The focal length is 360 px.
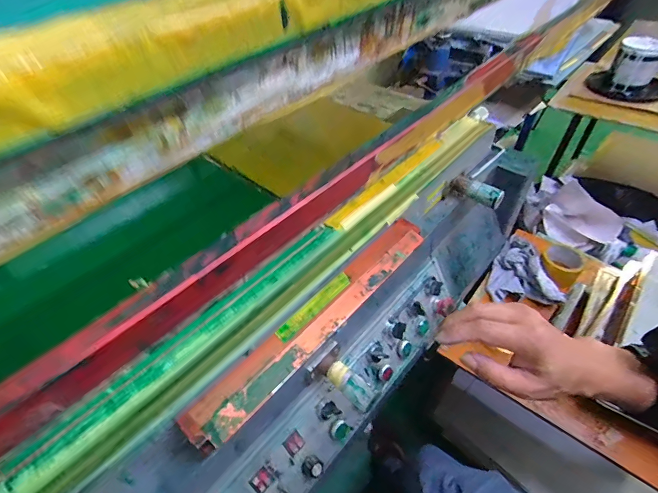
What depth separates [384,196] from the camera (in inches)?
23.21

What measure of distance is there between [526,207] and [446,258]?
0.529 metres

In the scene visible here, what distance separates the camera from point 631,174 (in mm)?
1871

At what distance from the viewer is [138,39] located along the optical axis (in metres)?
0.119

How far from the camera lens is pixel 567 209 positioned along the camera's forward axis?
1038 mm

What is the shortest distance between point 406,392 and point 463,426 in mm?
184

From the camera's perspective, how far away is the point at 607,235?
1002mm

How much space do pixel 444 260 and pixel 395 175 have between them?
203 mm

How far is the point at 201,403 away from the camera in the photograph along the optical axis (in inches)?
14.66

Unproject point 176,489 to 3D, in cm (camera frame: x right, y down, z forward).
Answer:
(-16.7, 26.5, 39.1)

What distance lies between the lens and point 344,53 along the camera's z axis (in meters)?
0.210

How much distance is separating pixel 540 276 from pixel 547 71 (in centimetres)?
63.5

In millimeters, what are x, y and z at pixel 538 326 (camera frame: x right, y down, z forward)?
(192, 73, 328)

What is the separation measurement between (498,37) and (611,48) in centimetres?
27.8

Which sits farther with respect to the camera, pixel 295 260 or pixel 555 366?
pixel 295 260

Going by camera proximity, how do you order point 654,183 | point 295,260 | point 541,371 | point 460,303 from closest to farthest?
point 541,371 < point 295,260 < point 460,303 < point 654,183

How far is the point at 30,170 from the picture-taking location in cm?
12.2

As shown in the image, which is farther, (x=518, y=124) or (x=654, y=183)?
(x=654, y=183)

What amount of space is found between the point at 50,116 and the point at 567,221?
1.189 meters

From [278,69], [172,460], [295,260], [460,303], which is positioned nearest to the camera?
[278,69]

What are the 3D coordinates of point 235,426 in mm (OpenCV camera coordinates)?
(-94, 181, 361)

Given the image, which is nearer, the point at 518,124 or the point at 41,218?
the point at 41,218

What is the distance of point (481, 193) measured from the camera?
63.4cm
